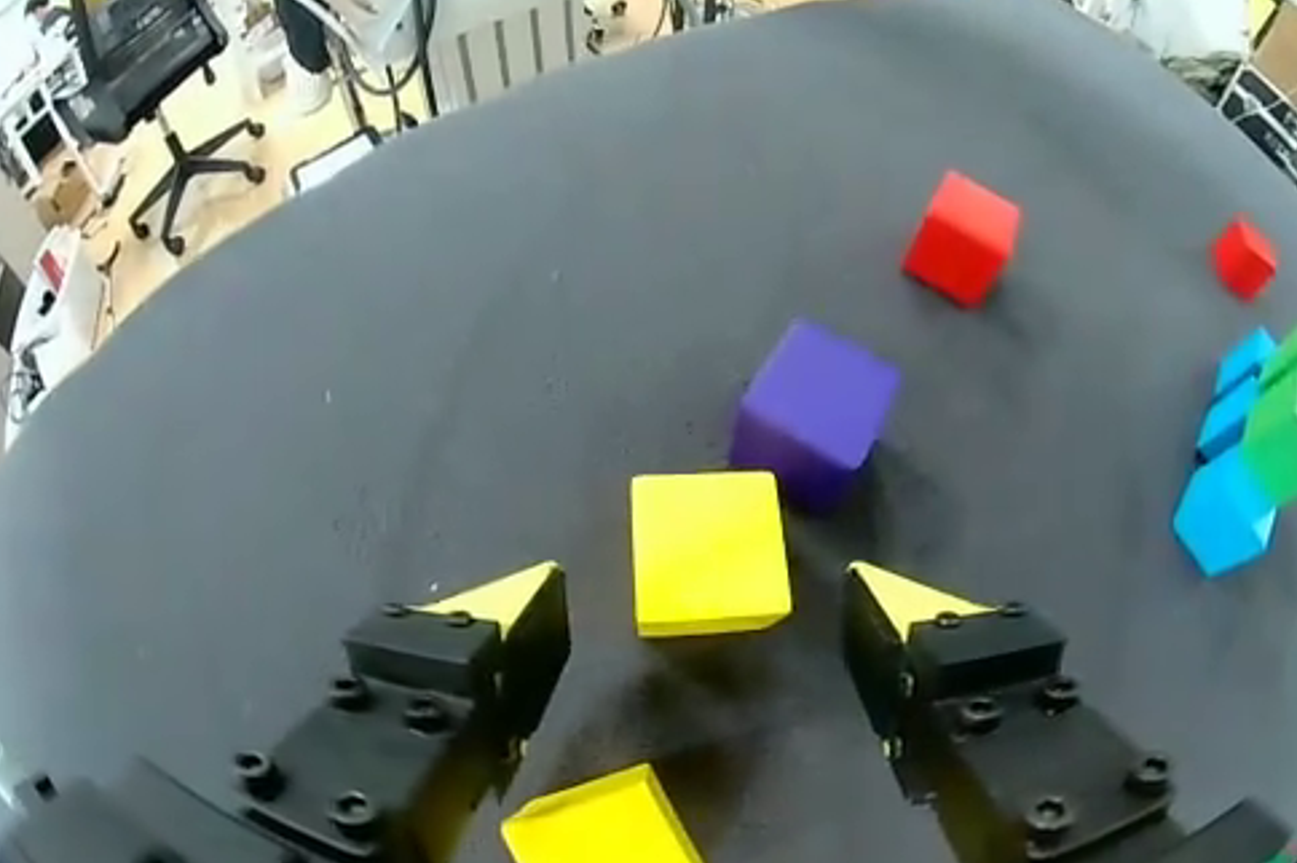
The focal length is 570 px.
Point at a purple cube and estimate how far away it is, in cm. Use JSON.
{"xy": [818, 408], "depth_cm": 12.7}
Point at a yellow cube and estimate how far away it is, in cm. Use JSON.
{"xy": [708, 545], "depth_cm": 10.7}
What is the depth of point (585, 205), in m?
0.20
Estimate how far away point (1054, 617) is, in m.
0.13
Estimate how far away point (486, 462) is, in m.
0.14
